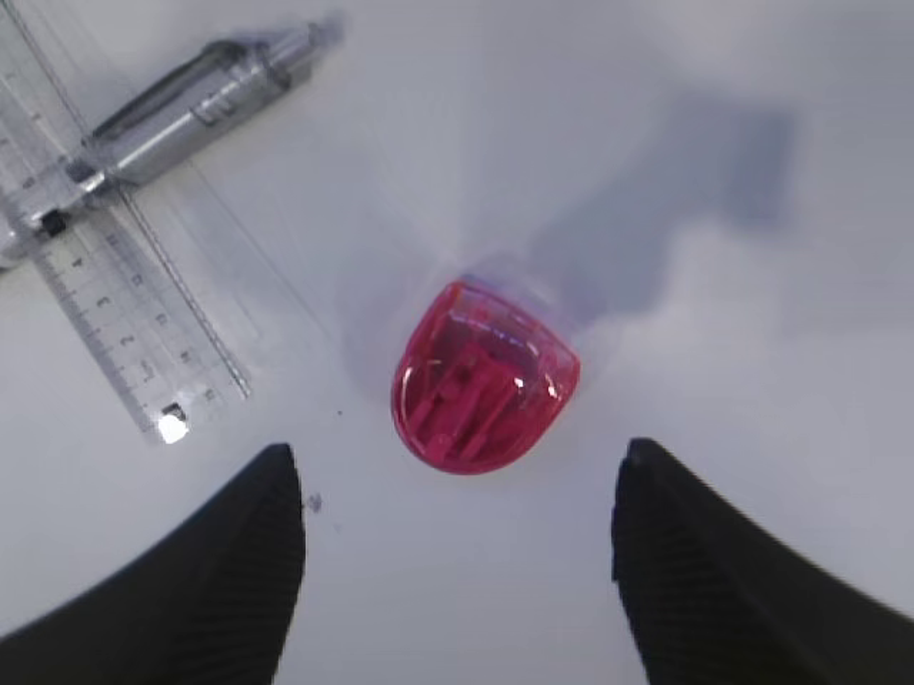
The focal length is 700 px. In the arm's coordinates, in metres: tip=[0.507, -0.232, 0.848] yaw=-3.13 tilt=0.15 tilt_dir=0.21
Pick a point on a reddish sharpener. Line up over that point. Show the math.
Reddish sharpener: pixel (487, 378)
Going straight down, the gripper lands at: (474, 354)
Error right in the picture ≈ 0.003 m
Error up in the picture ≈ -0.005 m
Picture right, in the arm's axes = (cos(yaw), sin(yaw)) = (cos(-3.13), sin(-3.13)) = (-1.000, -0.012)
Picture up, in the arm's axes = (-sin(yaw), cos(yaw)) = (0.012, -1.000)
Move = error right × picture right + error up × picture up = 0.003 × (-1.000, -0.012) + (-0.005) × (0.012, -1.000) = (-0.003, 0.005) m
Goal = tip + move = (0.507, -0.232) + (-0.003, 0.005) = (0.504, -0.227) m
Distance to move = √((-0.003)² + 0.005²) = 0.006 m
Lined up before the move (within 0.02 m)? 0.006 < 0.02, so yes
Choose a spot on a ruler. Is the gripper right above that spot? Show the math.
Ruler: pixel (109, 271)
Going straight down, the gripper lands at: (474, 354)
Error right in the picture ≈ -0.087 m
Error up in the picture ≈ 0.013 m
Picture right, in the arm's axes = (cos(yaw), sin(yaw)) = (cos(-3.13), sin(-3.13)) = (-1.000, -0.012)
Picture up, in the arm's axes = (-sin(yaw), cos(yaw)) = (0.012, -1.000)
Move = error right × picture right + error up × picture up = -0.087 × (-1.000, -0.012) + 0.013 × (0.012, -1.000) = (0.087, -0.012) m
Goal = tip + move = (0.507, -0.232) + (0.087, -0.012) = (0.594, -0.244) m
Distance to move = √(0.087² + (-0.012)²) = 0.088 m
Lined up (within 0.02 m)? 0.088 ≥ 0.02, so no
